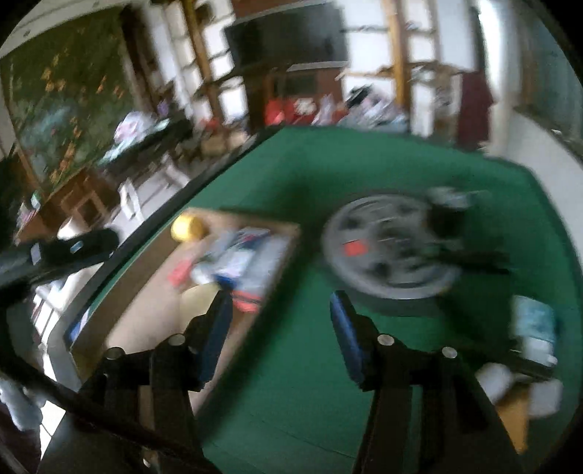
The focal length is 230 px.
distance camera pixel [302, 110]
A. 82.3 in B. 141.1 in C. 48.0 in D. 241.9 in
A
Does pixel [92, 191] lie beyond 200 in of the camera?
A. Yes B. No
B
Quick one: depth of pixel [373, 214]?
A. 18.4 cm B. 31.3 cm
B
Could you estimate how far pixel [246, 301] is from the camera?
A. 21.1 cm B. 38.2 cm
A
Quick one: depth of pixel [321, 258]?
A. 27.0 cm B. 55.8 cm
A
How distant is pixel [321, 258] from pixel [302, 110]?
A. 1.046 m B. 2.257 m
B
